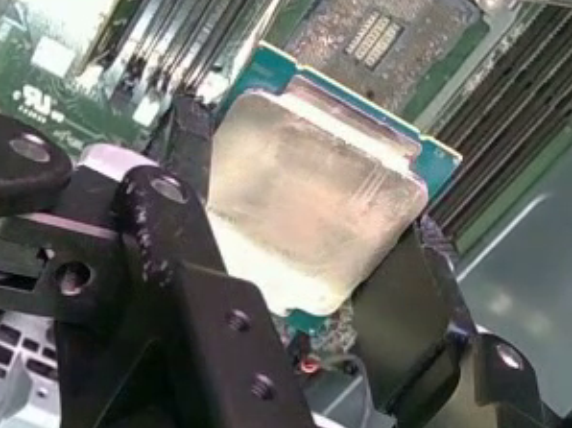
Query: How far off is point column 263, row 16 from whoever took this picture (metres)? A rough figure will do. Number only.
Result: 0.27
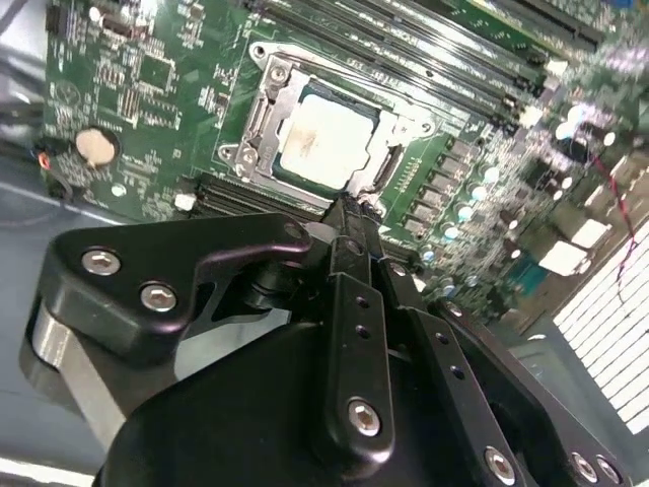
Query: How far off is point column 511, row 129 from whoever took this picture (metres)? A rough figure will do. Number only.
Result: 0.20
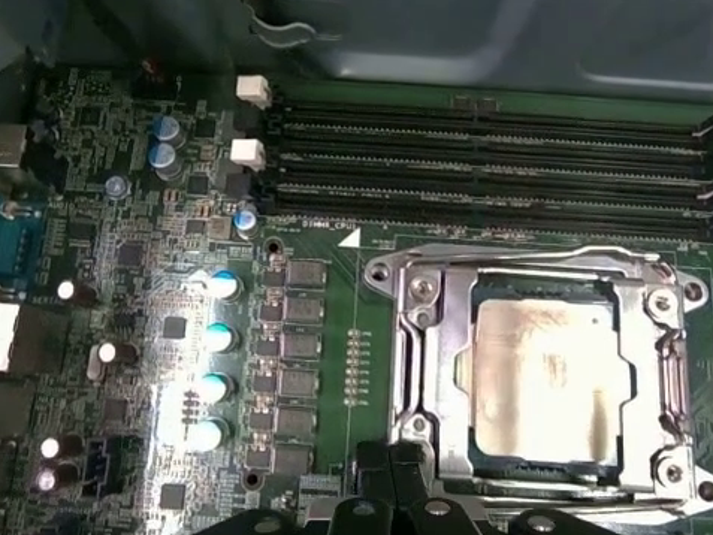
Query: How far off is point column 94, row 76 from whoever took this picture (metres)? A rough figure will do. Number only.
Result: 0.19
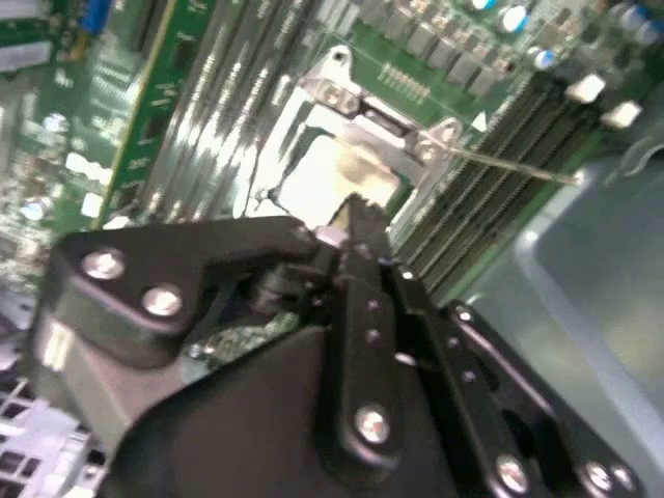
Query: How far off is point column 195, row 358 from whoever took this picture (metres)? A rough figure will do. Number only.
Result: 0.25
